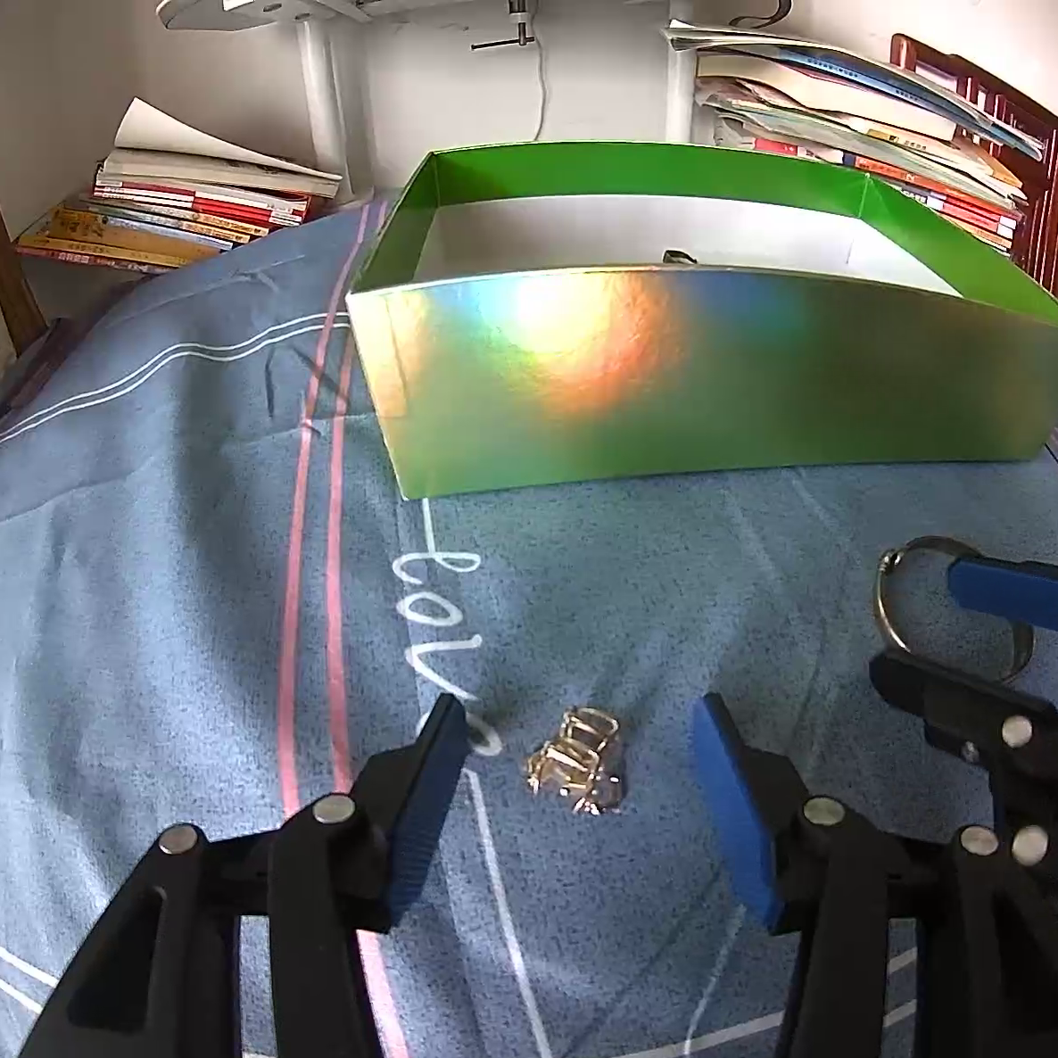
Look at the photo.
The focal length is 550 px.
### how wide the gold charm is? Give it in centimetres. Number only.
2.1

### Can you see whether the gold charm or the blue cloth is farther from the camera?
blue cloth

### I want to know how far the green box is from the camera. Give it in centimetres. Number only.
12.8

